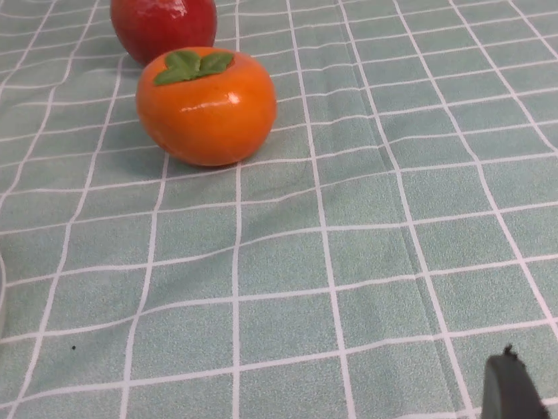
If this photo were flipped horizontally, which side would the red apple be on, right or left? right
When a scanner sweeps this picture from top to bottom, does it reach the persimmon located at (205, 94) earlier than the red apple? no
